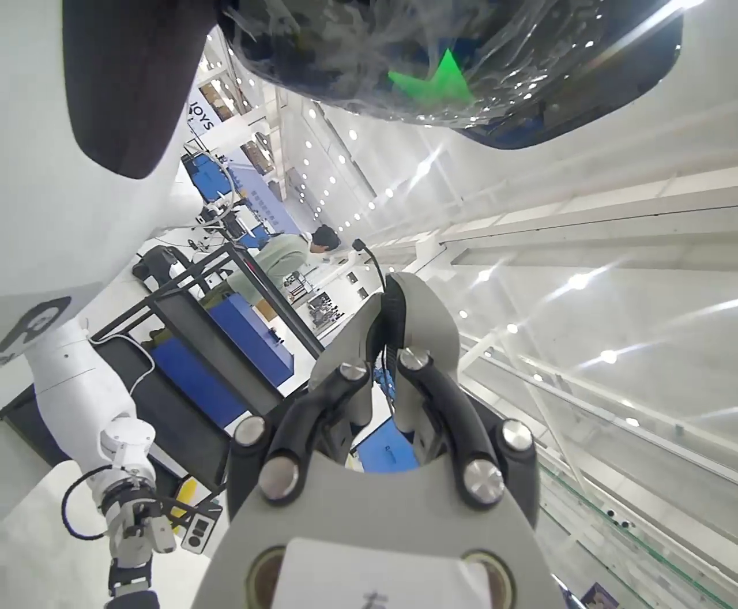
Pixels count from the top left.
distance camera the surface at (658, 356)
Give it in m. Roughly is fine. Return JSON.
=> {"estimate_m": 3.40}
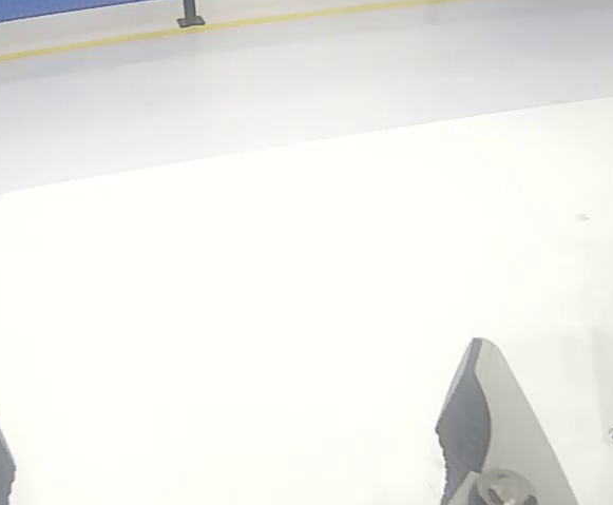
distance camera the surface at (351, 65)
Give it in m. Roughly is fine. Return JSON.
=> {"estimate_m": 2.57}
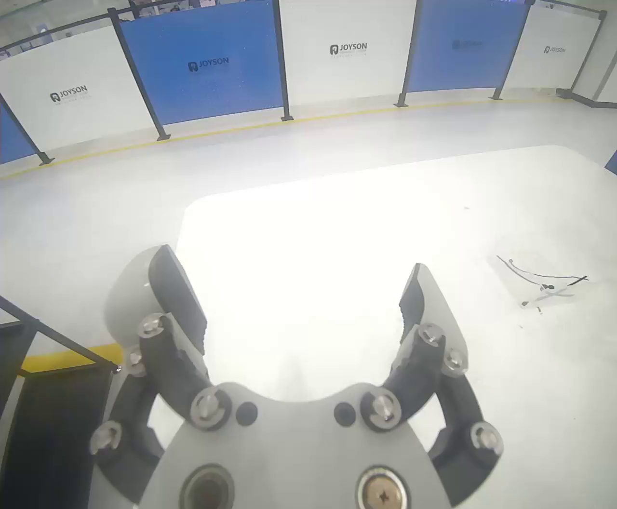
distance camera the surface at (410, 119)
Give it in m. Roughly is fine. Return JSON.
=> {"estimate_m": 2.61}
